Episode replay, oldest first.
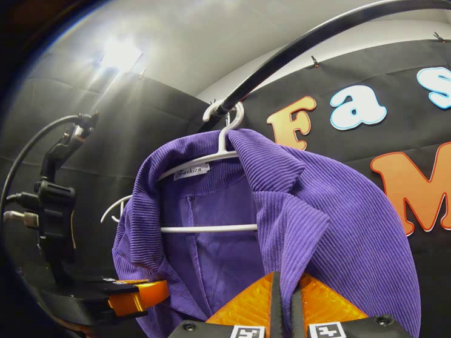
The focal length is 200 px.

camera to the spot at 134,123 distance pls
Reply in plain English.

About 888 millimeters from the camera.

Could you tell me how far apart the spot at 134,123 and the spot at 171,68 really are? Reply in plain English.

Somewhere around 1747 millimeters.

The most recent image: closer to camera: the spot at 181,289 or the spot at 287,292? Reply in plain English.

That's the spot at 287,292.

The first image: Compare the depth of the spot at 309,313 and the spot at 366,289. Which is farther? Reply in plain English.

The spot at 366,289 is further away.

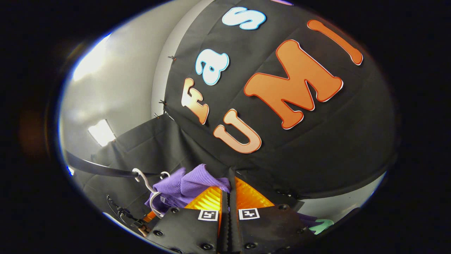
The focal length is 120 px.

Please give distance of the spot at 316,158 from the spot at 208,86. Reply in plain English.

Roughly 843 millimeters in a straight line.

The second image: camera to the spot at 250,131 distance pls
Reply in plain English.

It's 654 millimeters away.

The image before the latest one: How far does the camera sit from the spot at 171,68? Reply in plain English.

The camera is 2123 millimeters from the spot at 171,68.

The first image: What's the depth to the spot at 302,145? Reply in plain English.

Close to 831 millimeters.

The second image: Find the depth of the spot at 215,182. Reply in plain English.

Roughly 111 millimeters from the viewpoint.

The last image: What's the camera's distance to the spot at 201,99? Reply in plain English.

Depth: 776 millimeters.

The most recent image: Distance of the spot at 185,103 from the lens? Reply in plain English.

About 925 millimeters.

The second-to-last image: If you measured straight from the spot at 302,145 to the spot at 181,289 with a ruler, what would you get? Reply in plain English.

Close to 813 millimeters.

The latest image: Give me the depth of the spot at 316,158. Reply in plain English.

476 millimeters, roughly.

